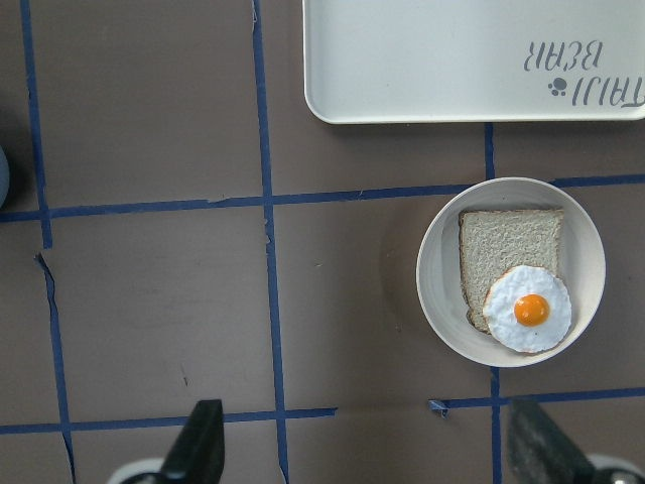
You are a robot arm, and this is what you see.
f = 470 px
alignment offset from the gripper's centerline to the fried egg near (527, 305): Right by 7.6in and down by 1.6in.
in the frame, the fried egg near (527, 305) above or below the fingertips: Above.
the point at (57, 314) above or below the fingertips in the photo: Above.
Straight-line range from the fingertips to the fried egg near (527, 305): 14.8in.
